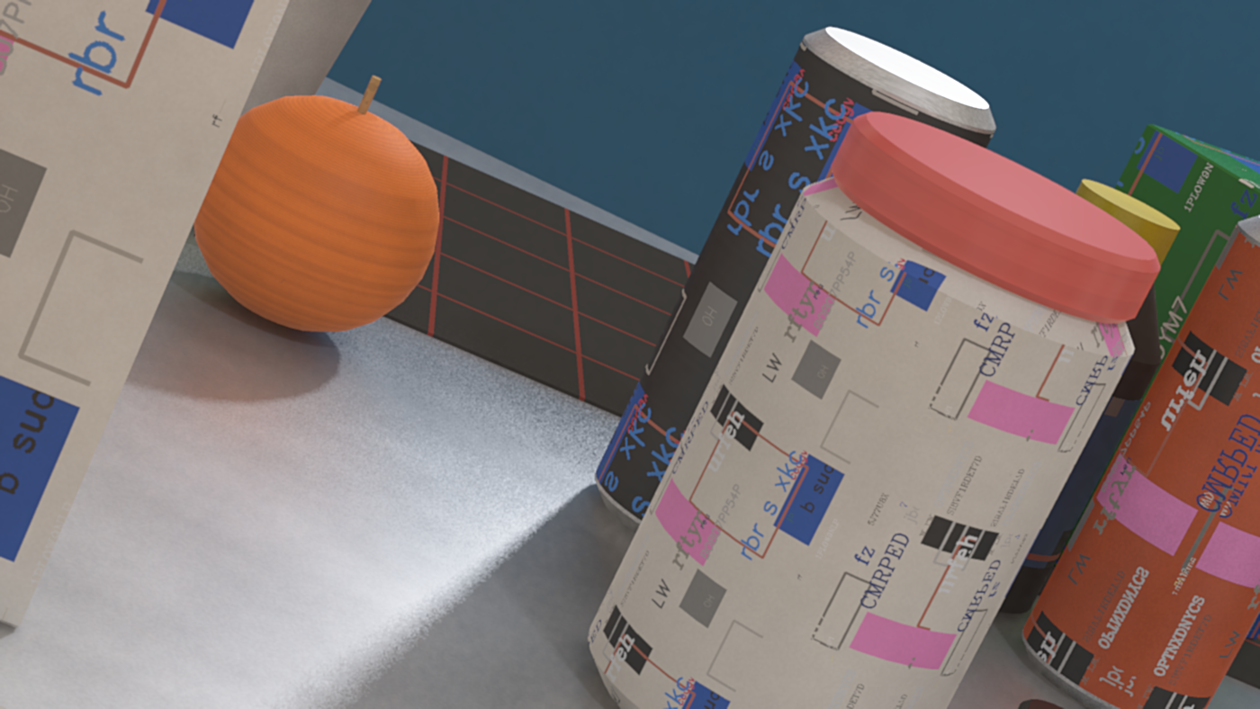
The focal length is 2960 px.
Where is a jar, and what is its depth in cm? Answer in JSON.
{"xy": [877, 435], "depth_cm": 59.9}
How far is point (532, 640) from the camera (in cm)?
65.1
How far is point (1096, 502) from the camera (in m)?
0.789
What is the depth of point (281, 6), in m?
0.510
